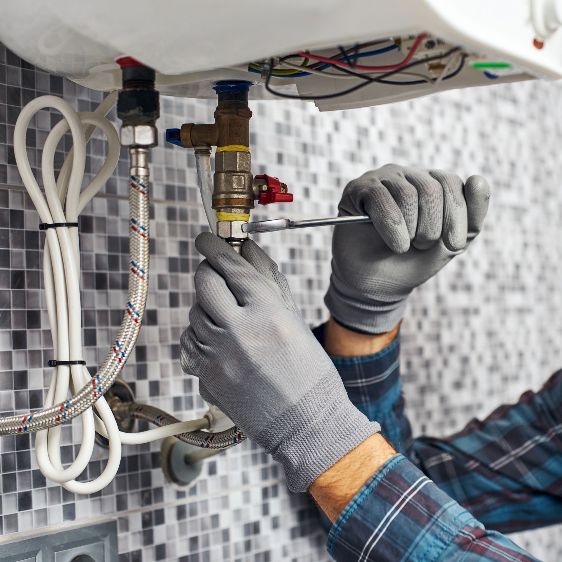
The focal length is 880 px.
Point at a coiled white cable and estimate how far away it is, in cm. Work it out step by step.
Pixel: (68, 289)
Edges: (57, 97), (91, 491)
Size in pixels = √((91 - 57)² + (491 - 97)²) = 395 px
Real size ≈ 36.3 cm
Depth = focal length · real size / size in pixels = 880 · 36.3 / 395 = 80.9 cm
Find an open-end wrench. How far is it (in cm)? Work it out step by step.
Pixel: (300, 224)
Edges: (242, 228), (370, 218)
Size in pixels = √((370 - 242)² + (228 - 218)²) = 128 px
Real size ≈ 11.8 cm
Depth = focal length · real size / size in pixels = 880 · 11.8 / 128 = 81.1 cm
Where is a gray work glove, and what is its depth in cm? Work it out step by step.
Pixel: (268, 362)
Edges: (196, 241), (326, 468)
Size in pixels = √((326 - 196)² + (468 - 241)²) = 262 px
Real size ≈ 23.3 cm
Depth = focal length · real size / size in pixels = 880 · 23.3 / 262 = 78.3 cm
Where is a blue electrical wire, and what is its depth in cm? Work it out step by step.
Pixel: (327, 66)
Edges: (248, 71), (398, 47)
Size in pixels = √((398 - 248)² + (71 - 47)²) = 152 px
Real size ≈ 12.9 cm
Depth = focal length · real size / size in pixels = 880 · 12.9 / 152 = 74.7 cm
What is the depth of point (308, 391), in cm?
77.8
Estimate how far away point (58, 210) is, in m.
0.811
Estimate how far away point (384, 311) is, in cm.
96.0
